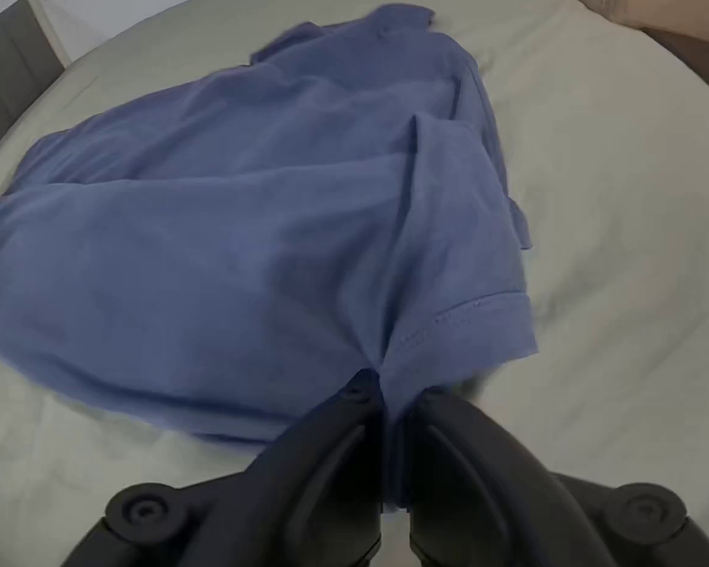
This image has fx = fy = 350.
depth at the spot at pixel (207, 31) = 0.42m
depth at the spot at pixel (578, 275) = 0.14m
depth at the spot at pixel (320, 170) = 0.18m
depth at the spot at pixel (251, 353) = 0.15m
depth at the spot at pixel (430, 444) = 0.08m
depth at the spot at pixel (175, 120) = 0.24m
